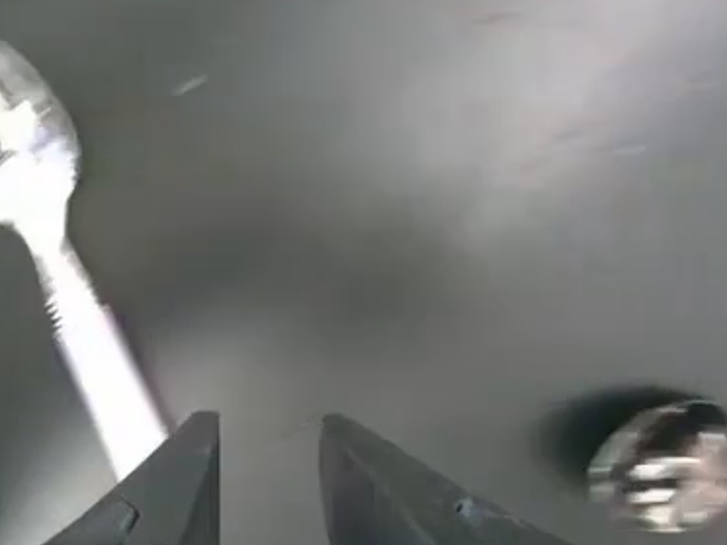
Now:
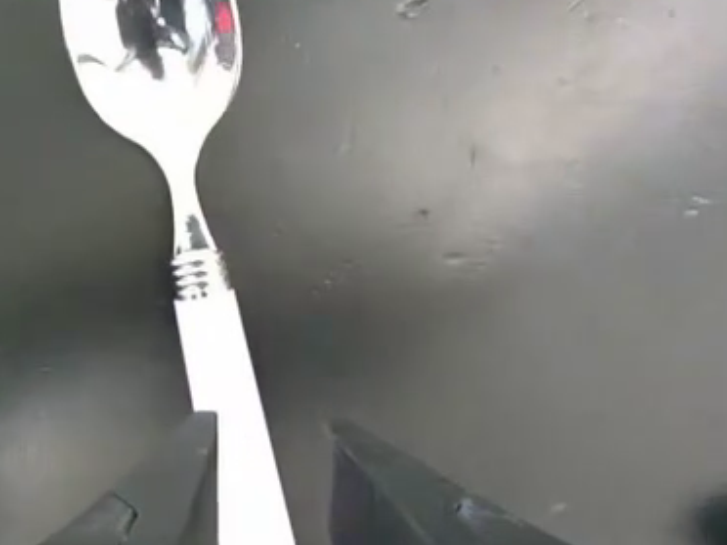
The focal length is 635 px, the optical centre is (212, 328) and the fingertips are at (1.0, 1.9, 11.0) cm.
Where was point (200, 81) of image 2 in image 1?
[42, 163]
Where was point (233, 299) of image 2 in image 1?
[107, 316]
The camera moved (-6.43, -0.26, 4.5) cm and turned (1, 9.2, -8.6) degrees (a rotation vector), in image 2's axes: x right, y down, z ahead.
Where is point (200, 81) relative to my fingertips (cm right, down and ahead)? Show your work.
Match in image 1: (42, 163)
Lens distortion: small
Corrected for the turn = (42, 163) rotated by (-1, -9.2, 8.6) degrees = (-44, 133)
Disparity in x = -44 - 200 = -244 px
Pixels from centre = -44 - 212 = -256 px
Depth = (focal length · move right - pixels from centre · move ahead) / disparity = (635 · (-6.43) - (-256) · 4.5) / (-244) = (-4083.05 - (-1152)) / (-244) = -2931.05 / (-244) = 12.0 cm
Right of the camera = (x - centre x) · depth / focal length = (200 - 212) · 12.0 / 635 = -0.2 cm
Down from the camera = (y - centre y) · depth / focal length = (81 - 328) · 12.0 / 635 = -4.7 cm
From the fingertips = (right, down, depth) - fingertips = (-0.2, -4.7, 12.0) - (1.0, 1.9, 11.0) = (-1.2, -6.6, 1.0) cm
Between the fingers? no
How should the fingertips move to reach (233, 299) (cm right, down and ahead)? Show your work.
Match in image 1: (107, 316)
Lens distortion: small
Corrected for the turn = (107, 316) rotated by (-1, -9.2, 8.6) degrees = (1, 303)
Disparity in x = 1 - 233 = -232 px
Pixels from centre = 1 - 212 = -211 px
Depth = (focal length · move right - pixels from centre · move ahead) / disparity = (635 · (-6.43) - (-211) · 4.5) / (-232) = (-4083.05 - (-949.5)) / (-232) = -3133.55 / (-232) = 13.5 cm
Right of the camera = (x - centre x) · depth / focal length = (233 - 212) · 13.5 / 635 = 0.4 cm
Down from the camera = (y - centre y) · depth / focal length = (299 - 328) · 13.5 / 635 = -0.6 cm
From the fingertips = (right, down, depth) - fingertips = (0.4, -0.6, 13.5) - (1.0, 1.9, 11.0) = (-0.6, -2.5, 2.5) cm
Between the fingers? no
